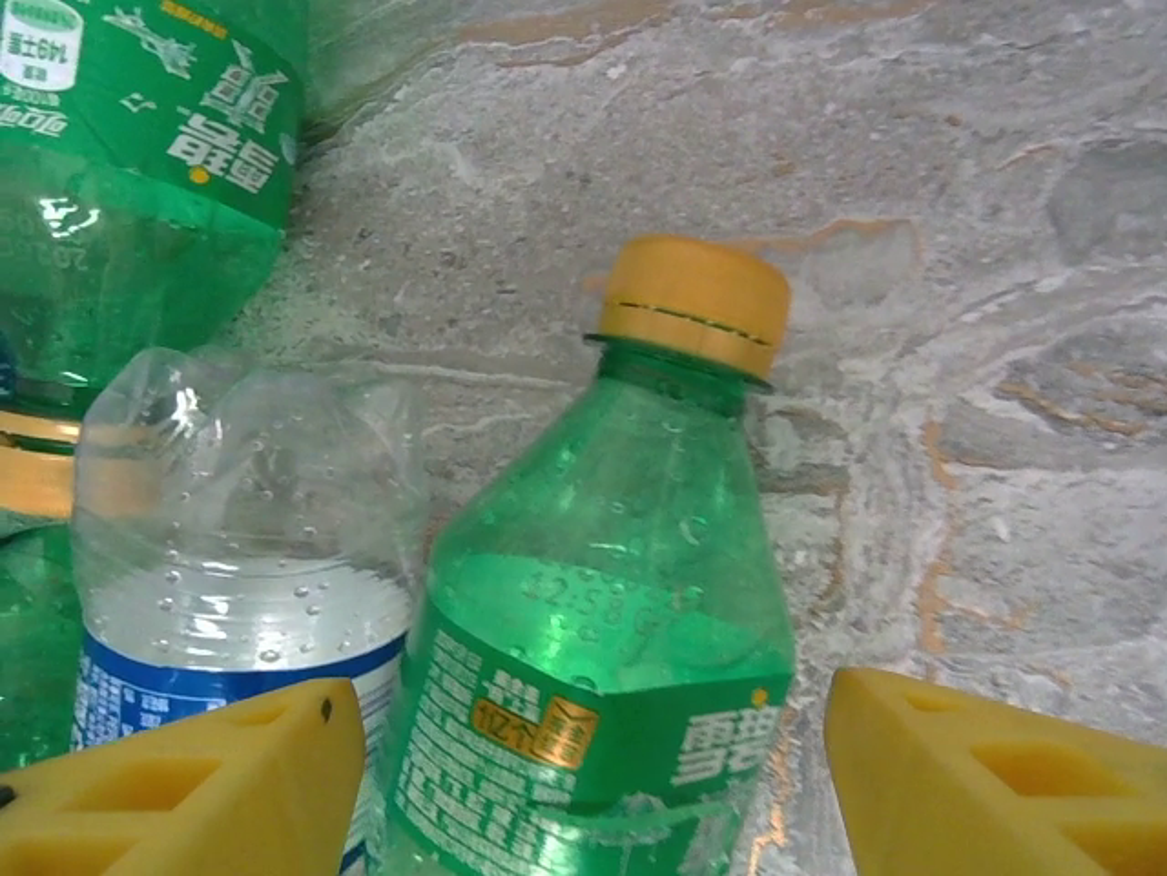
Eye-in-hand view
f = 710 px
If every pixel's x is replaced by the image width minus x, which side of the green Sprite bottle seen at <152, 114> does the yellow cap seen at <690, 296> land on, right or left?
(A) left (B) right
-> (A)
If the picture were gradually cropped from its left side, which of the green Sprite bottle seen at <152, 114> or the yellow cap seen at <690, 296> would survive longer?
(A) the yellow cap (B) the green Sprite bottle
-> (A)
